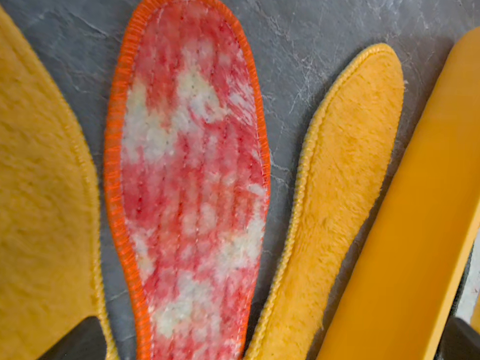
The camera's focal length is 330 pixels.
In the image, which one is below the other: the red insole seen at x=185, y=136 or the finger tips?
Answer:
The finger tips
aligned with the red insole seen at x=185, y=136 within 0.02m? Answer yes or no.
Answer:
No
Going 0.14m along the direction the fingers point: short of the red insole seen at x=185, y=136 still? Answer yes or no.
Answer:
No
